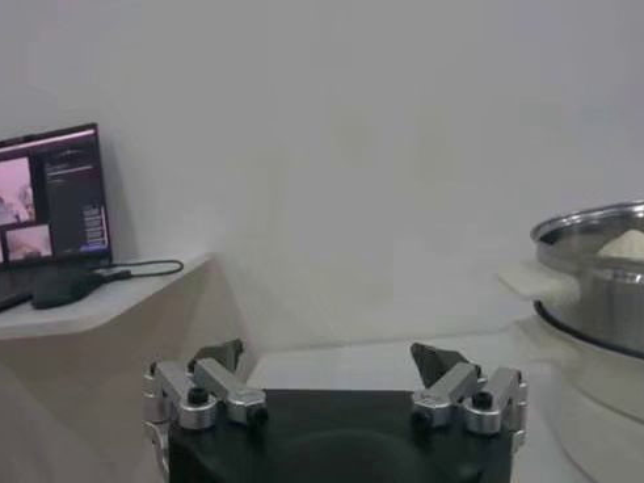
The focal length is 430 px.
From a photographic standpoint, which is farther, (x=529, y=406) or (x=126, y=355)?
(x=126, y=355)

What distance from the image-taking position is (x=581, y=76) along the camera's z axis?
65.8 cm

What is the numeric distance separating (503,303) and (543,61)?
1.265ft

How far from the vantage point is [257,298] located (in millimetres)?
796

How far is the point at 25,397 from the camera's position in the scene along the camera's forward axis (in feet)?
3.034

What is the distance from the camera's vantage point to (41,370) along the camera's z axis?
905mm

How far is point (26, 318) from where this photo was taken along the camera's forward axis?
1.640 ft

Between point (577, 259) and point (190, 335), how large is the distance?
27.06 inches

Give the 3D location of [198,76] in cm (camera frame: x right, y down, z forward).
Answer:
(-21.7, -28.9, 75.2)

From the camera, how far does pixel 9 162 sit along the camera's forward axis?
80.1 centimetres

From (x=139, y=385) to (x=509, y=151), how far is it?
0.819m

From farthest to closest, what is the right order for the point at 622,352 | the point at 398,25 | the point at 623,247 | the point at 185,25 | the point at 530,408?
the point at 185,25
the point at 398,25
the point at 530,408
the point at 623,247
the point at 622,352

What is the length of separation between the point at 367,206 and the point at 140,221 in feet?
1.407

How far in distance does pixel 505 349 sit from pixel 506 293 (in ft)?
0.354

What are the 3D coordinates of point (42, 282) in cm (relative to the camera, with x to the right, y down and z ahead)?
(-36.1, 5.3, 54.4)

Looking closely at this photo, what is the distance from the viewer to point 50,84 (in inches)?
31.55

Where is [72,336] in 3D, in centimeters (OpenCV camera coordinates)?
(-51.8, 19.7, 87.6)

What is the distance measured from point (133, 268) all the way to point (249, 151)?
27.7 cm

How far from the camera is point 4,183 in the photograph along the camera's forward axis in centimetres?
80.6

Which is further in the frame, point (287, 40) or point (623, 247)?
point (287, 40)

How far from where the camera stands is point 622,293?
0.316m

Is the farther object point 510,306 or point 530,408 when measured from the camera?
point 510,306

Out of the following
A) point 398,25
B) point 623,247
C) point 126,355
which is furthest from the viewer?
point 126,355
